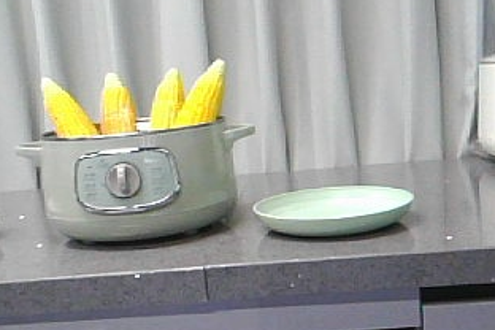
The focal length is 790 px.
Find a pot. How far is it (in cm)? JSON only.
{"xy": [143, 184], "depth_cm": 91.6}
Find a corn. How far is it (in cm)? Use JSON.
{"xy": [70, 118], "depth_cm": 102.5}
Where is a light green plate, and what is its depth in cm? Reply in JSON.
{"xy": [330, 202], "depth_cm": 105.6}
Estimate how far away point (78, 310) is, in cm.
86.2
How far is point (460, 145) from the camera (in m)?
1.444
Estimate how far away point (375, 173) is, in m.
1.343
